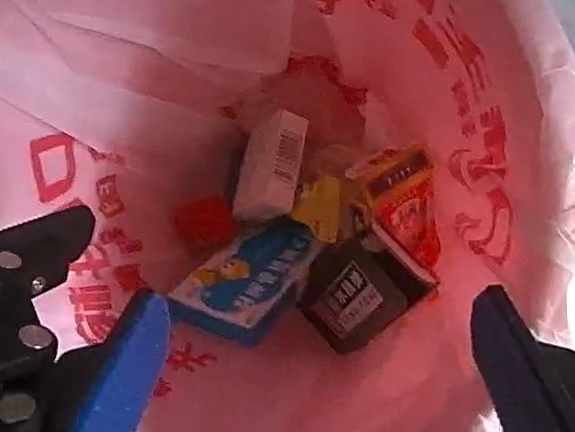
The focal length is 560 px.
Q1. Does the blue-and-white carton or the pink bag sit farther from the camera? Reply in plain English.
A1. The blue-and-white carton.

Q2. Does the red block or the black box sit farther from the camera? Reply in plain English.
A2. The red block.

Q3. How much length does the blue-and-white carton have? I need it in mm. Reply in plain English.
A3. Somewhere around 91 millimetres.

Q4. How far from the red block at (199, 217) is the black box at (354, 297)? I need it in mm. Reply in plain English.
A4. approx 118 millimetres

